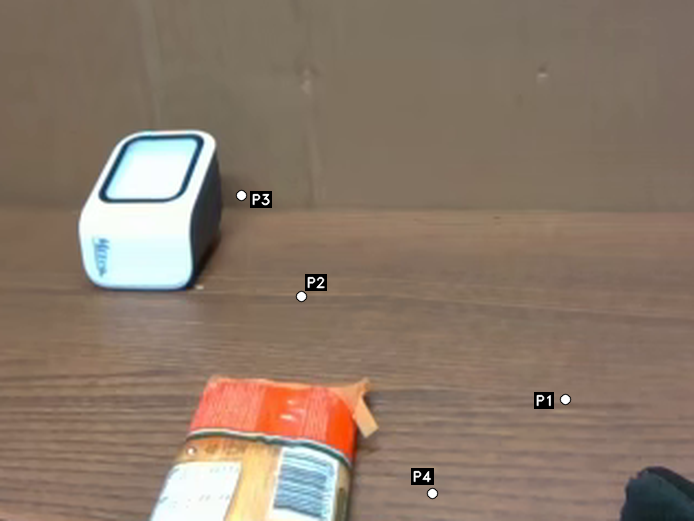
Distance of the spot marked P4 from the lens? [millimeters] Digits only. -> 341
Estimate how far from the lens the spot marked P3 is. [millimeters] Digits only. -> 666
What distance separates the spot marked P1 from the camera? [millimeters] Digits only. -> 397
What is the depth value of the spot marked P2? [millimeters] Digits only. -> 510
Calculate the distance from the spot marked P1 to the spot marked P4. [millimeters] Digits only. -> 102
